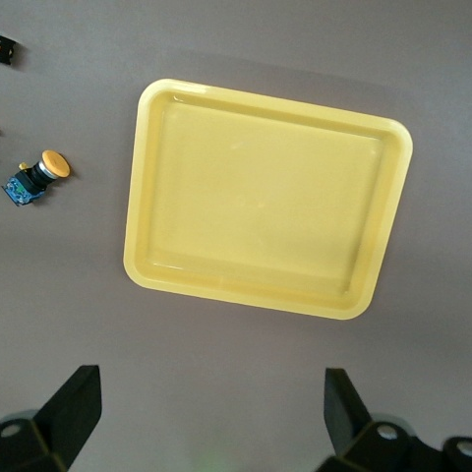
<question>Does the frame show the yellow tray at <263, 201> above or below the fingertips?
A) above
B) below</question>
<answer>A</answer>
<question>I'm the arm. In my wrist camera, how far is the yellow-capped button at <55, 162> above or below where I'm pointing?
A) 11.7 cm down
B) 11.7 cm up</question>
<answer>B</answer>
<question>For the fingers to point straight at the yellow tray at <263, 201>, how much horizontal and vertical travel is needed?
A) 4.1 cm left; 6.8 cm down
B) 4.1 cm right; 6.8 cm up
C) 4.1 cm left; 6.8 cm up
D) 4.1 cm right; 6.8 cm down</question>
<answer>B</answer>
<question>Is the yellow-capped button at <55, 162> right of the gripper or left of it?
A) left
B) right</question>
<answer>A</answer>
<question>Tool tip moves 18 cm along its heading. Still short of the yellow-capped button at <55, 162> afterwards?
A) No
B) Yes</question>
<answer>B</answer>
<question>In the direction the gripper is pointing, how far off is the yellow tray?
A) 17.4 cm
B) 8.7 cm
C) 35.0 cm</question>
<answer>C</answer>
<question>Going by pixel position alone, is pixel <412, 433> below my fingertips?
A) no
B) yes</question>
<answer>B</answer>
